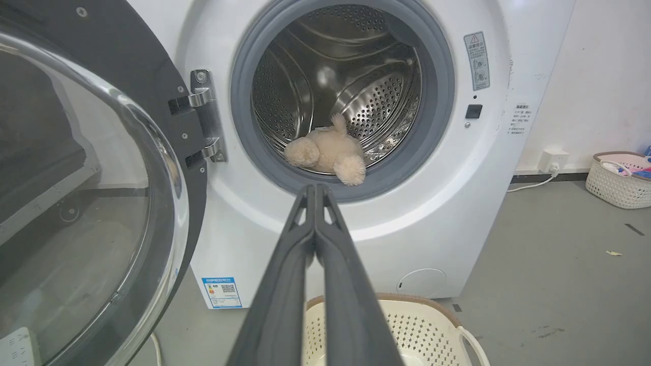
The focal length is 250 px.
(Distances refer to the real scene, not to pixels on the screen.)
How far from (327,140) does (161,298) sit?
1.273 feet

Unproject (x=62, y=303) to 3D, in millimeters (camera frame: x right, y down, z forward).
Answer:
(-265, 130, 239)

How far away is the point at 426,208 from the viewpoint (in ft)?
1.511

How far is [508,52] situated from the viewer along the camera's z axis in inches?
13.00

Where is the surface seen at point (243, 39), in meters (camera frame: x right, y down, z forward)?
(-0.106, -0.184, 0.332)

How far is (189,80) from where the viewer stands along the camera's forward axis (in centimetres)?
34.7

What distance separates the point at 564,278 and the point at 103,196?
3.362ft

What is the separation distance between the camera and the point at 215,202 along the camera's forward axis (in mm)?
427

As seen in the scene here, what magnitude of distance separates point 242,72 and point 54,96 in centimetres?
21.1

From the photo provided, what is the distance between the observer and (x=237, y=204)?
0.440 metres

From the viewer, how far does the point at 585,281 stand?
0.646 m

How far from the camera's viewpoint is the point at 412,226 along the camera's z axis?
46.9cm

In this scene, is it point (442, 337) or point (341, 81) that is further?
point (341, 81)

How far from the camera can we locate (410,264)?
0.523 metres

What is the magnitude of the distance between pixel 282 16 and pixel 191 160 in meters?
0.225

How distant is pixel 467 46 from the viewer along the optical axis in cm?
33.9

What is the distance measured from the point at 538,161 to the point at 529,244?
0.470m

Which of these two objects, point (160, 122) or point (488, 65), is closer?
point (160, 122)

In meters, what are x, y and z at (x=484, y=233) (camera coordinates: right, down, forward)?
(0.322, 0.113, 0.487)

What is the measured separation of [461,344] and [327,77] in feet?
2.190

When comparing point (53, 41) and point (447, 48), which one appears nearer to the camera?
point (53, 41)

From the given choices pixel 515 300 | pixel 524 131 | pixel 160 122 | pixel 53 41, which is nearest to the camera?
pixel 53 41

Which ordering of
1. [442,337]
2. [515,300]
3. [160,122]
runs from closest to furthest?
[160,122], [442,337], [515,300]
